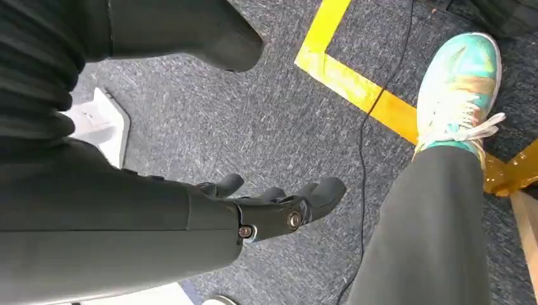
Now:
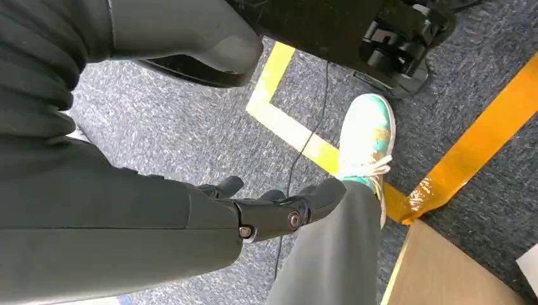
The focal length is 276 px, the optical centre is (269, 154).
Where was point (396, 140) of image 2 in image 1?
[499, 94]
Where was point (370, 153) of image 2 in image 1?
[469, 111]
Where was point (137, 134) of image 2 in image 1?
[168, 95]
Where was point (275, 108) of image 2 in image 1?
[331, 60]
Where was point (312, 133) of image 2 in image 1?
[382, 88]
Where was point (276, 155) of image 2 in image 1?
[333, 115]
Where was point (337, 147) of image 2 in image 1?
[412, 104]
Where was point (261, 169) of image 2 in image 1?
[314, 131]
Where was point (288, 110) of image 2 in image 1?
[348, 61]
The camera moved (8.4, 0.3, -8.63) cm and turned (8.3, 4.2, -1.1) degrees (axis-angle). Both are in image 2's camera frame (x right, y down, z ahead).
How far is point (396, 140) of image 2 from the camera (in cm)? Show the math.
In image 1: (499, 94)
Lens distortion: small
Without the rotation = (499, 94) rotated by (-8.3, -4.2, 1.1) degrees = (463, 141)
Parallax in x = 463 - 396 = 67 px
Pixels from centre = 463 - 269 = 194 px
Depth = (focal length · move right - pixels from centre · move ahead) / parallax = (276 · 8.4 - 194 · (-8.63)) / 67 = (2318.4 - (-1674.22)) / 67 = 3992.62 / 67 = 59.6 cm
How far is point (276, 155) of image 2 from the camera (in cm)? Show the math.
In image 1: (333, 115)
Lens distortion: small
Without the rotation = (333, 115) rotated by (-8.3, -4.2, 1.1) degrees = (312, 157)
Parallax in x = 312 - 276 = 36 px
Pixels from centre = 312 - 269 = 43 px
Depth = (focal length · move right - pixels from centre · move ahead) / parallax = (276 · 8.4 - 43 · (-8.63)) / 36 = (2318.4 - (-371.09)) / 36 = 2689.49 / 36 = 74.7 cm
